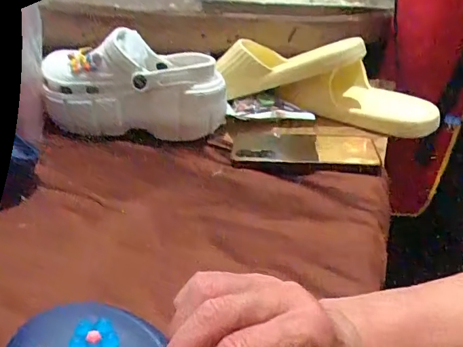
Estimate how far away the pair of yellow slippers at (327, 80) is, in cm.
59.0
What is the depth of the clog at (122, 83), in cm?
56.2
